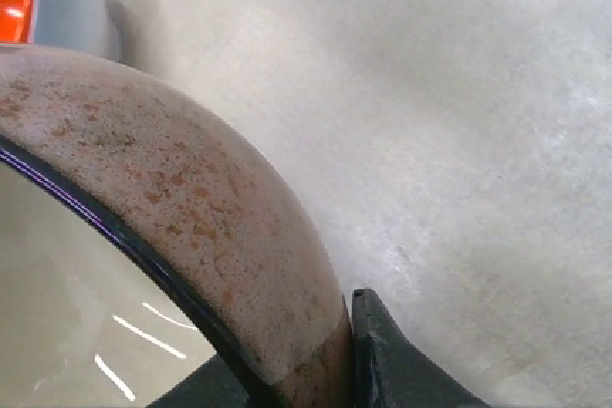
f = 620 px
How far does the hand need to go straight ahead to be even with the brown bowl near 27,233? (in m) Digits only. 0.016
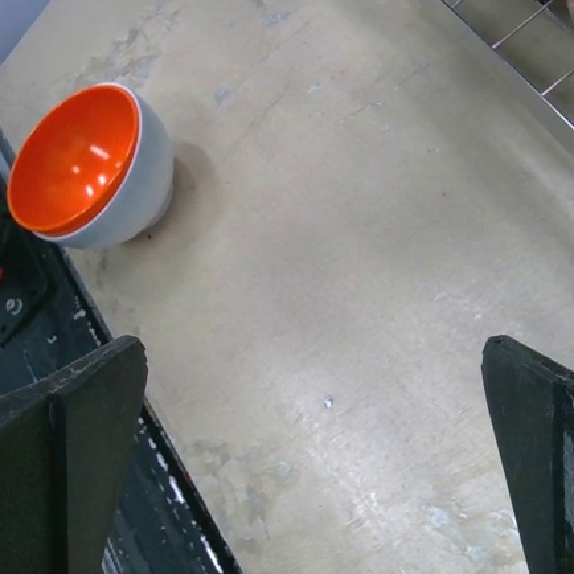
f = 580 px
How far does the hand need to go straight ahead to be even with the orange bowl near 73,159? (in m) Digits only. 0.256
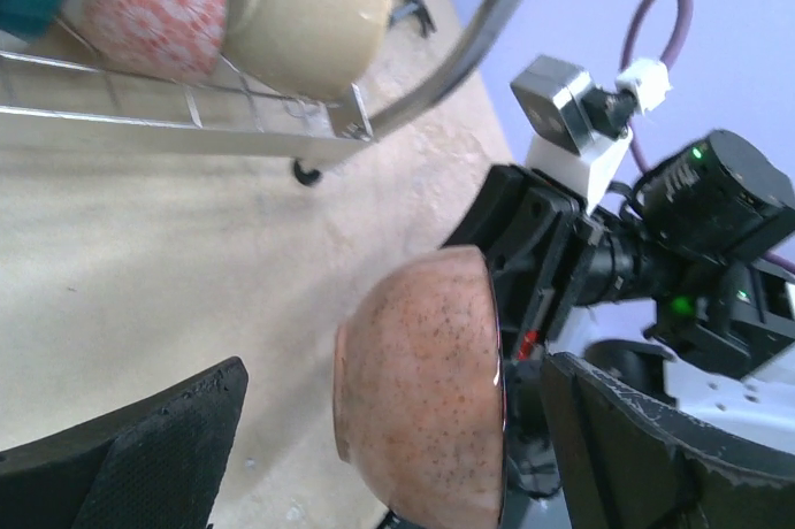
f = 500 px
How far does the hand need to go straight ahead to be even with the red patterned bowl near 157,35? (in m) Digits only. 0.117
